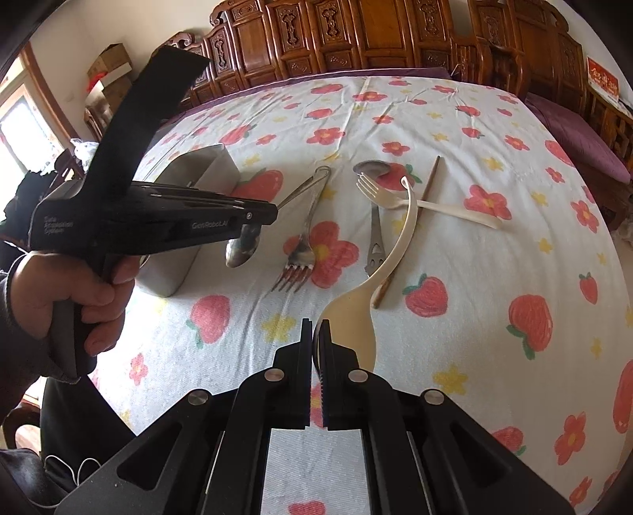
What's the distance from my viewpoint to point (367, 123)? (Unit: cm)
Maybe 32.5 cm.
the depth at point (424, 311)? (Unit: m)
Approximately 0.164 m.
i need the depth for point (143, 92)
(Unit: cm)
It's 6.4 cm away.
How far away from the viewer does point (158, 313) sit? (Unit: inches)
Somewhere near 8.9 in.
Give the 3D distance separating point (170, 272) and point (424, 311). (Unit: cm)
Somewhere around 23.7 cm.
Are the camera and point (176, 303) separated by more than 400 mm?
nope
